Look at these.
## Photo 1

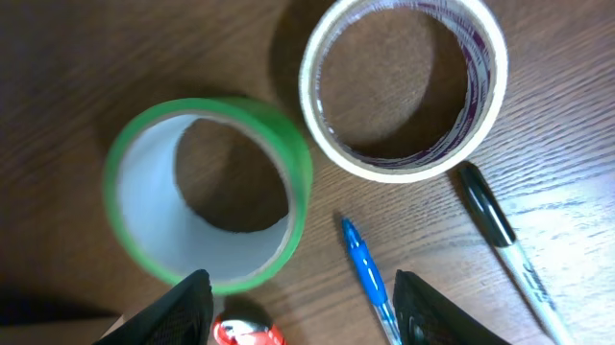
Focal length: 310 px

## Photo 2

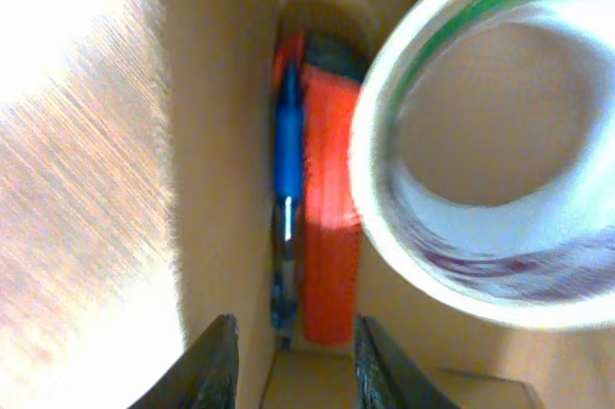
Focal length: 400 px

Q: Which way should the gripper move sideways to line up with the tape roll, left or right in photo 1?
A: right
